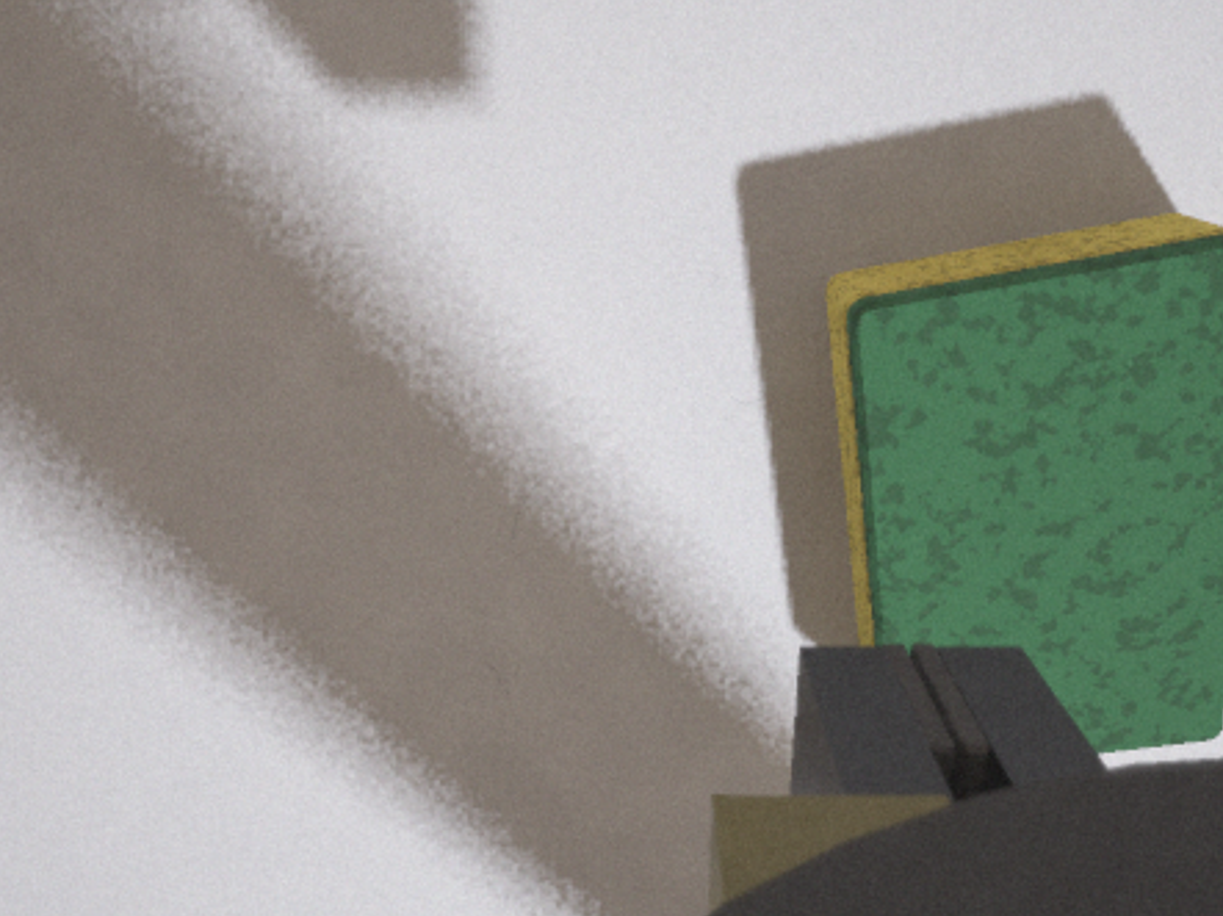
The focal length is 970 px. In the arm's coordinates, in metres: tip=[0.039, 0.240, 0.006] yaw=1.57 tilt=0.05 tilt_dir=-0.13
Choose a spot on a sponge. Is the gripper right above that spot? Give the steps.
Sponge: at (1058, 460)
Where the gripper would land: (782, 429)
Gap right in the picture ≈ 0.042 m
Gap up in the picture ≈ 0.004 m
Picture right, in the arm's axes = (cos(yaw), sin(yaw)) = (cos(1.57), sin(1.57)) = (0.001, 1.000)
Picture up, in the arm's axes = (-sin(yaw), cos(yaw)) = (-1.000, 0.001)
Move = gap right × picture right + gap up × picture up = 0.042 × (0.001, 1.000) + 0.004 × (-1.000, 0.001) = (-0.004, 0.042) m
Goal = tip + move = (0.039, 0.240) + (-0.004, 0.042) = (0.035, 0.282) m
Distance to move = √((-0.004)² + 0.042²) = 0.042 m
Lined up (within 0.02 m)? 0.042 ≥ 0.02, so no
